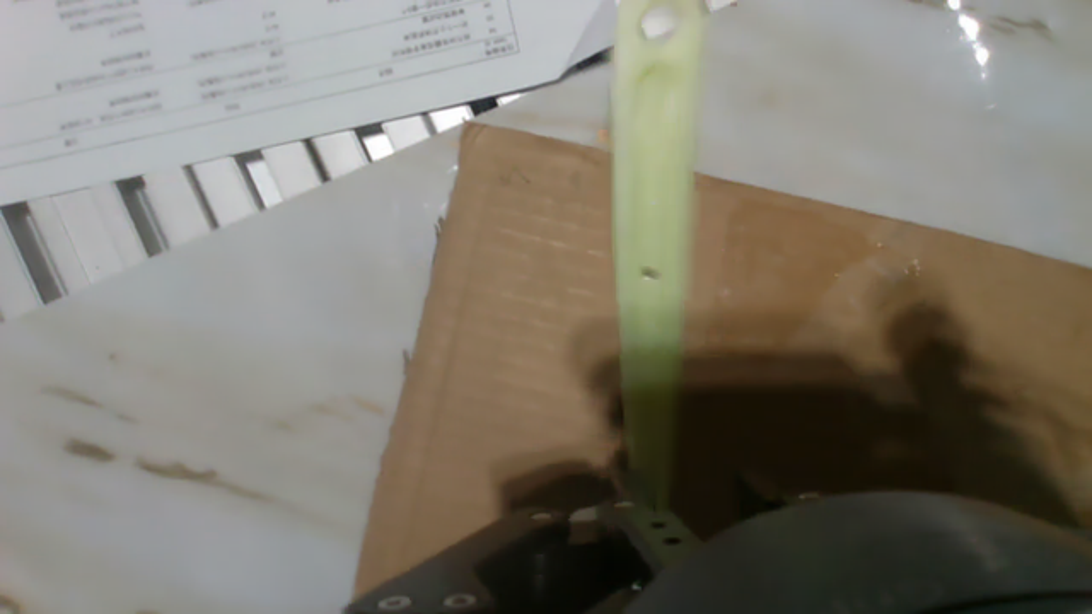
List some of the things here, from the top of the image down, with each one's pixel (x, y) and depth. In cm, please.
1. white printed paper: [92, 91]; 29.7 cm
2. brown cardboard sheet: [831, 348]; 29.3 cm

